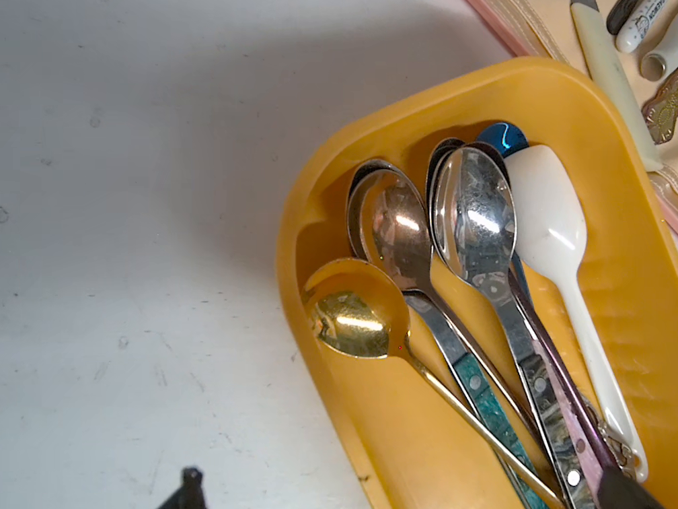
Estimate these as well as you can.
(1) Align with the yellow storage box at pixel (531, 70): left or right?
Solution: right
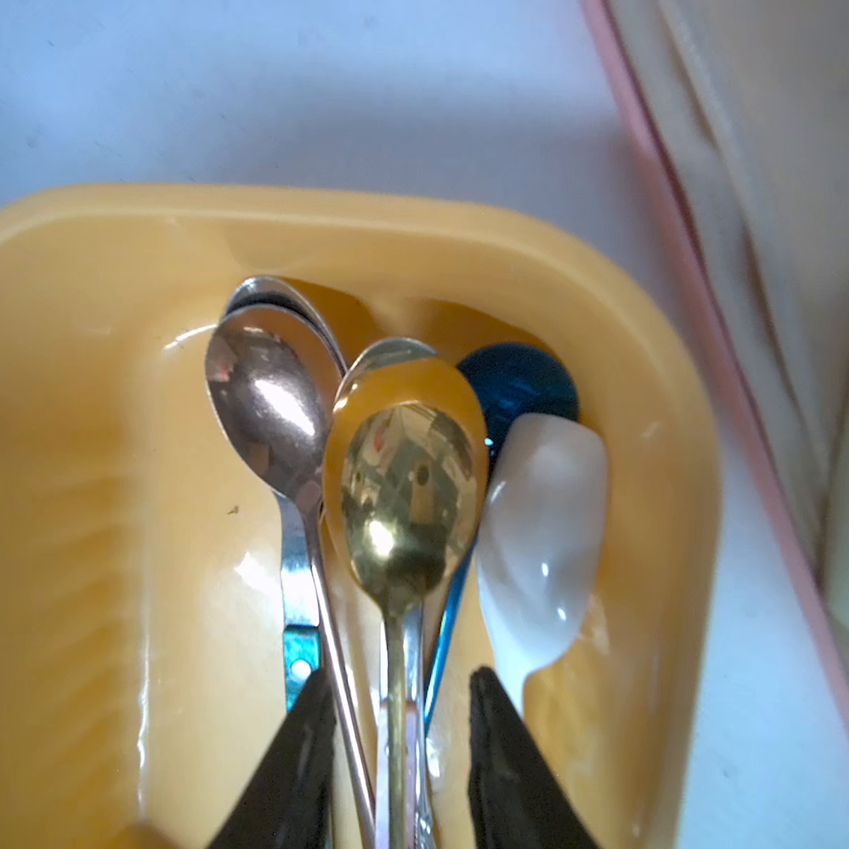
(2) Align with the shiny silver metal spoon at pixel (275, 412): left or right?
Solution: left
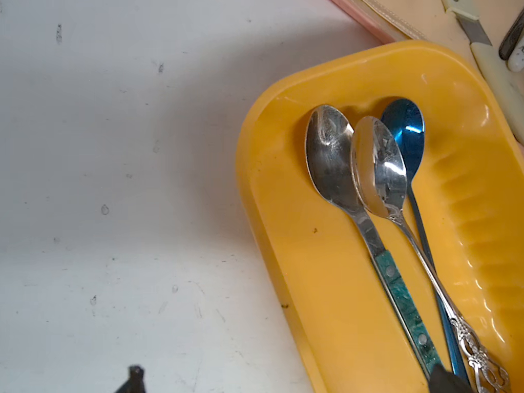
(3) Align with the teal-handled spoon at pixel (329, 158): left or right?
Solution: right
